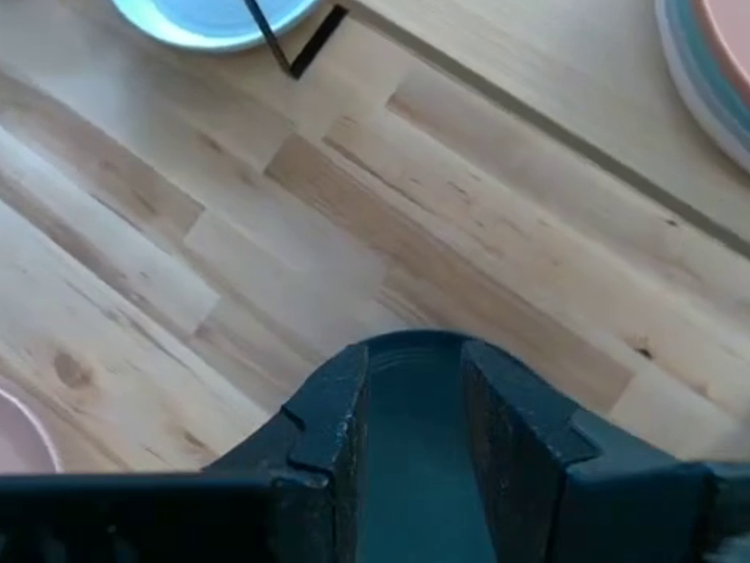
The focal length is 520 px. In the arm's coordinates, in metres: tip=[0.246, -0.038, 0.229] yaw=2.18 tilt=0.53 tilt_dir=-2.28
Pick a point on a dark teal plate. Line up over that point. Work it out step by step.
Dark teal plate: pixel (409, 372)
Spot straight below the gripper: (435, 358)
Error right in the picture ≈ -0.018 m
Error up in the picture ≈ -0.010 m
Picture right, in the arm's axes = (cos(yaw), sin(yaw)) = (cos(2.18), sin(2.18)) = (-0.572, 0.820)
Picture up, in the arm's axes = (-sin(yaw), cos(yaw)) = (-0.820, -0.572)
Move = error right × picture right + error up × picture up = -0.018 × (-0.572, 0.820) + (-0.010) × (-0.820, -0.572) = (0.018, -0.009) m
Goal = tip + move = (0.246, -0.038) + (0.018, -0.009) = (0.264, -0.047) m
Length of the move = √(0.018² + (-0.009)²) = 0.02012 m
Lined up before moving (within 0.02 m)? 0.02012 ≥ 0.02, so no
